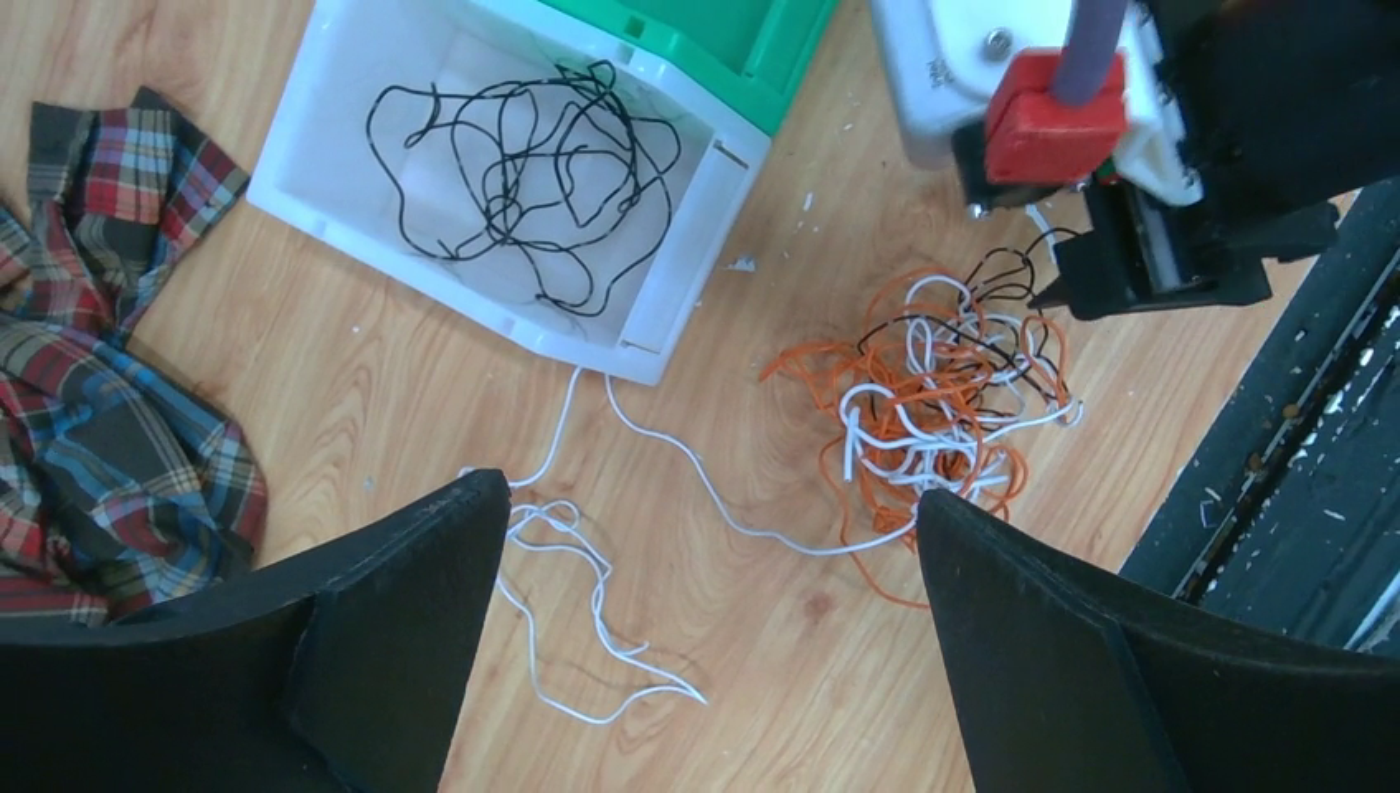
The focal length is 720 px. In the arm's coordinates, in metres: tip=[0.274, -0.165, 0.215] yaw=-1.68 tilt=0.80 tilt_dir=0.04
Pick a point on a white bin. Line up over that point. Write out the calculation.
White bin: at (321, 157)
Spot straight below the gripper: (780, 410)
Offset right in the image ≈ -0.193 m
Offset up in the image ≈ 0.108 m
Image right, in the arm's axes = (cos(yaw), sin(yaw)) = (cos(-1.68), sin(-1.68)) = (-0.109, -0.994)
Image up, in the arm's axes = (-sin(yaw), cos(yaw)) = (0.994, -0.109)
Move = offset right × image right + offset up × image up = -0.193 × (-0.109, -0.994) + 0.108 × (0.994, -0.109) = (0.128, 0.180) m
Target = tip + move = (0.274, -0.165) + (0.128, 0.180) = (0.402, 0.015) m
Distance to move = √(0.128² + 0.180²) = 0.221 m
Already lined up (within 0.02 m)? 0.221 ≥ 0.02, so no
